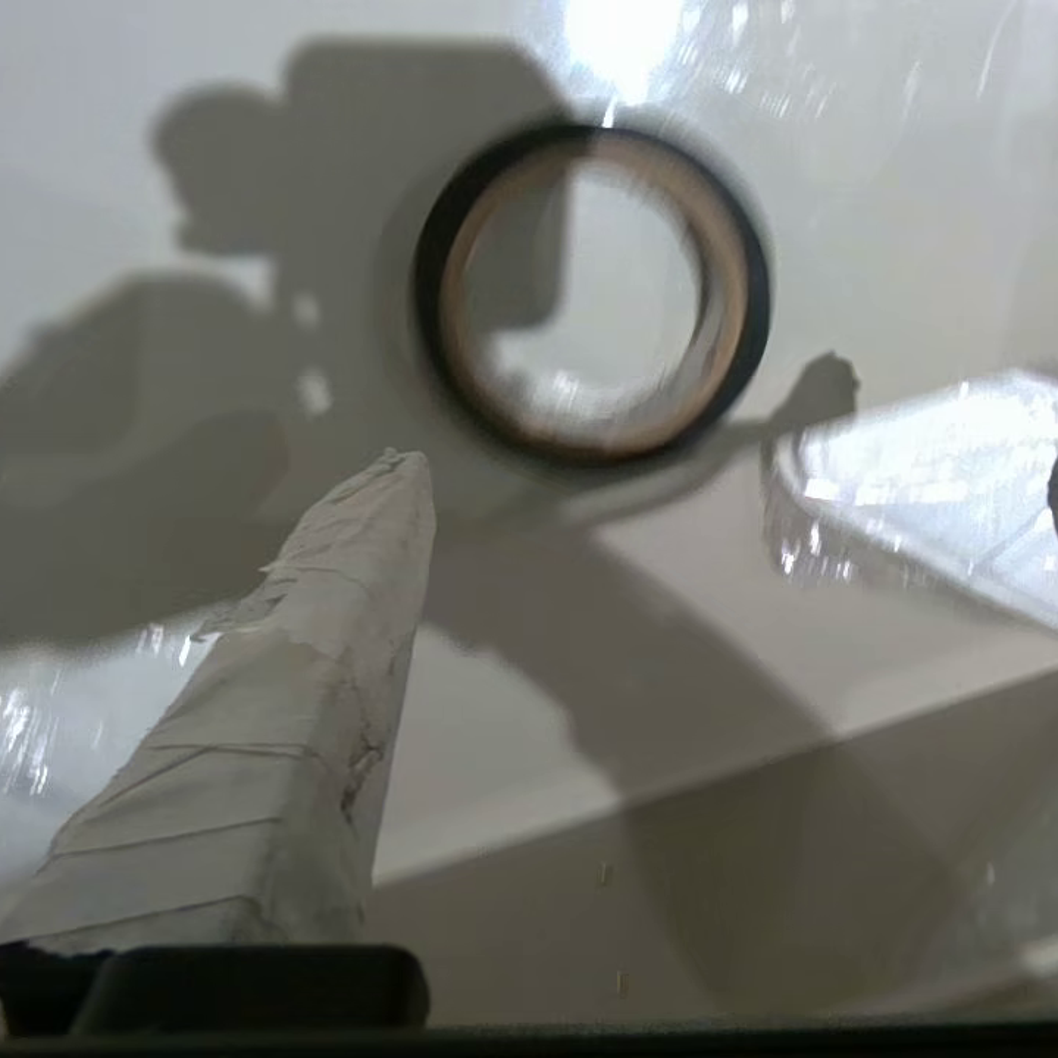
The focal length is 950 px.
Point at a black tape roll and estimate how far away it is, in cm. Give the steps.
Pixel: (542, 149)
Edges: (413, 293), (769, 293)
Apparent span = 769 - 413 = 356 px
Actual span ~ 13.0 cm
Distance from the camera = focal length * actual span / apparent span = 950 * 13.0 / 356 = 34.7 cm
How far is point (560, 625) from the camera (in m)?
0.424
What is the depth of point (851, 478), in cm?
38.5
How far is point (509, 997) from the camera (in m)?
0.403
